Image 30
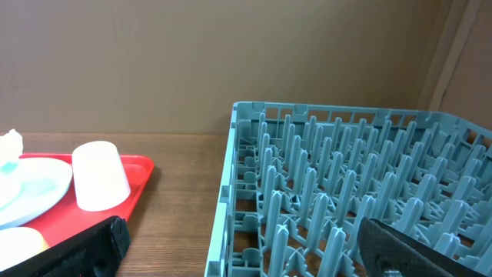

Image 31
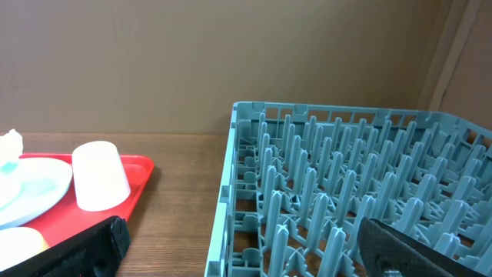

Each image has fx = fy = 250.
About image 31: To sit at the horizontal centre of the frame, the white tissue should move right.
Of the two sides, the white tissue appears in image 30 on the left.
